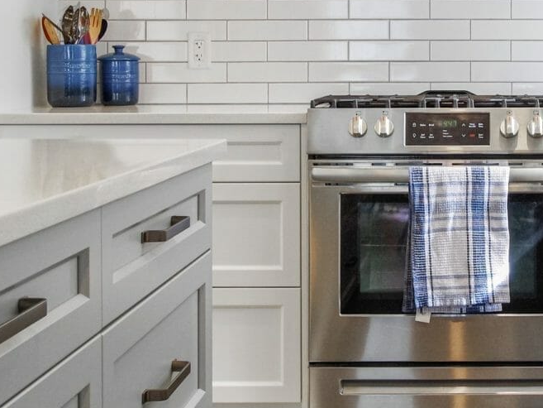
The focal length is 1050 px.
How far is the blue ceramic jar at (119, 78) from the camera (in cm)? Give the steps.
Edges: (119, 44), (119, 105)
Physical size ≈ 20.0 cm
Size in pixels = 105 - 44 = 61 px
Depth = focal length × physical size / size in pixels = 1050 × 20.0 / 61 = 344.3 cm
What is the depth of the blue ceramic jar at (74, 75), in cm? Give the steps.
Edges: (71, 44), (71, 107)
Physical size ≈ 19.8 cm
Size in pixels = 107 - 44 = 63 px
Depth = focal length × physical size / size in pixels = 1050 × 19.8 / 63 = 330.0 cm
